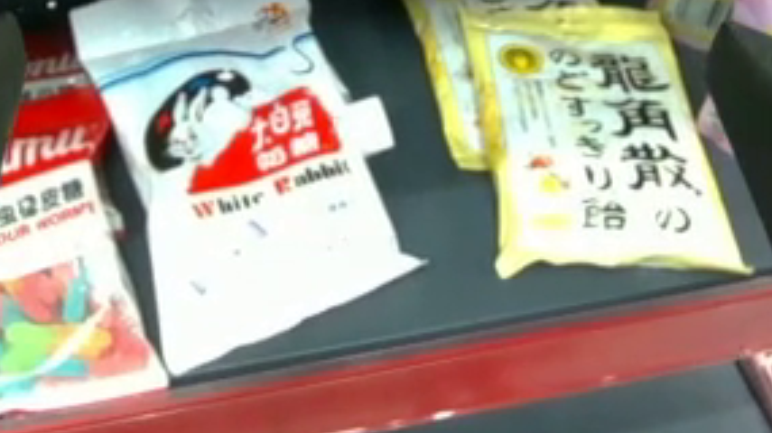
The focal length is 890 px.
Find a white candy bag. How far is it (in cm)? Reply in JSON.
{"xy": [272, 236], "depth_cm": 46.2}
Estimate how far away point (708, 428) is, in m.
0.82
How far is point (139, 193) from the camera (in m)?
0.49
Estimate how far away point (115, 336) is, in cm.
44.0
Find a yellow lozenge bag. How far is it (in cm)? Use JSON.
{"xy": [610, 196], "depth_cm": 48.6}
